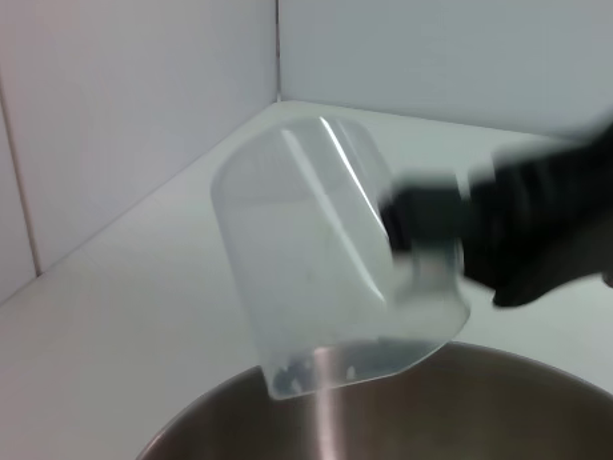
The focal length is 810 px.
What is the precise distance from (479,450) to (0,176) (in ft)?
1.13

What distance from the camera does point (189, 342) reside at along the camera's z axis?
50.9 cm

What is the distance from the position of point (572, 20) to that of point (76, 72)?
437 millimetres

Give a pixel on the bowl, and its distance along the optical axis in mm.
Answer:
(548, 459), 342 mm

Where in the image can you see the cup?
(321, 259)

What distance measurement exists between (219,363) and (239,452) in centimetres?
15.2

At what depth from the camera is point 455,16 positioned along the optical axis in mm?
774

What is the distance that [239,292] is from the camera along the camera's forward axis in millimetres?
555

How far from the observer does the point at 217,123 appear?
0.77m

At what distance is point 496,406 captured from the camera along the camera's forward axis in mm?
353

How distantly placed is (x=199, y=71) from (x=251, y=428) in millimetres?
444

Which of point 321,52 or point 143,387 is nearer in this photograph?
point 143,387

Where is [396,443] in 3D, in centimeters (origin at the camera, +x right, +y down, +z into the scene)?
(4.1, 9.8, 36.7)

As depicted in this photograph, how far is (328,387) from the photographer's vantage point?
0.36 meters

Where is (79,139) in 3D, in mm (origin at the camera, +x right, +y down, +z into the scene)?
(-162, -64, 588)

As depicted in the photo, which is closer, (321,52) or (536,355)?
(536,355)

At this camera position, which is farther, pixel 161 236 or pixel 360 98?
pixel 360 98

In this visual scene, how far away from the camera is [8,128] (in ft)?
1.72

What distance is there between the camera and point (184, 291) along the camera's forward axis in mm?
559
